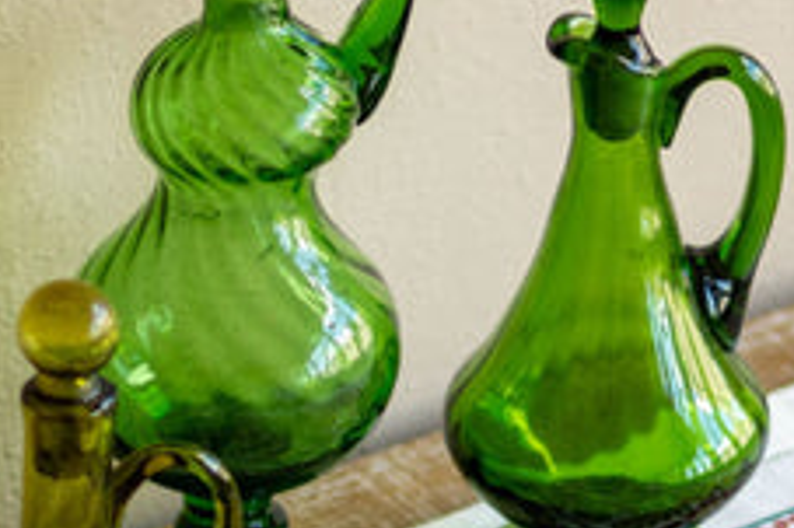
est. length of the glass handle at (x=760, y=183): 10 cm
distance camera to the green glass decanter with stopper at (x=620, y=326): 159 cm
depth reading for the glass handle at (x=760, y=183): 158 cm
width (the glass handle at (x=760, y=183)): 4 cm
